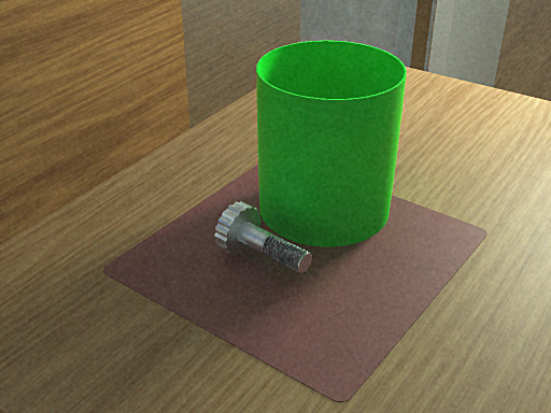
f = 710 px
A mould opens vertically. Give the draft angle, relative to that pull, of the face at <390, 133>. about 1°
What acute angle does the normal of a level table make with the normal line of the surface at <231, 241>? about 89°
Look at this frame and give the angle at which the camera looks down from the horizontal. about 34°
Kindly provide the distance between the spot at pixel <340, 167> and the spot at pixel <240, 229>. about 10.5 centimeters
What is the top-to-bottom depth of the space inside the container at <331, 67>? about 14.9 centimeters
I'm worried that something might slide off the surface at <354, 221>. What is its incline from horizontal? about 89°
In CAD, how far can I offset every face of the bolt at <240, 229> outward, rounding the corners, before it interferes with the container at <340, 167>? about 1.8 centimeters
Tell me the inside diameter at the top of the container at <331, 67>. about 12.9 centimeters
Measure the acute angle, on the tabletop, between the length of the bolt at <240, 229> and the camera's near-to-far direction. about 50°
